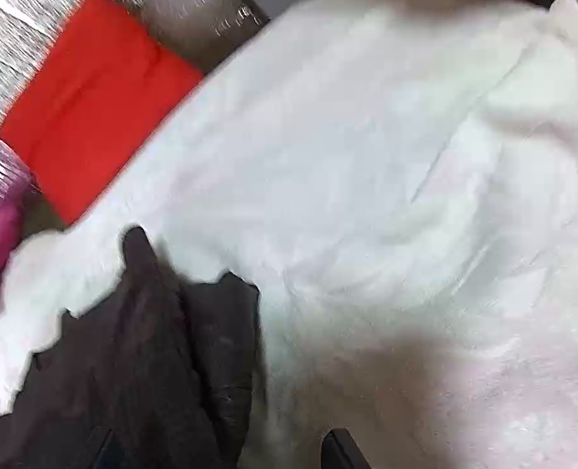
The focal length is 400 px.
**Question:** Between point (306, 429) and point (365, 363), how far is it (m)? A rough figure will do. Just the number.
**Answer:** 0.04

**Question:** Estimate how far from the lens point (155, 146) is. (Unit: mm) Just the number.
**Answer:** 566

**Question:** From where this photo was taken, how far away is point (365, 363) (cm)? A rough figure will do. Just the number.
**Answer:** 18

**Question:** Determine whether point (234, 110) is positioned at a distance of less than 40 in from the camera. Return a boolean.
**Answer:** True

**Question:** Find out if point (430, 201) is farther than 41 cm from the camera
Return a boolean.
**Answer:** False

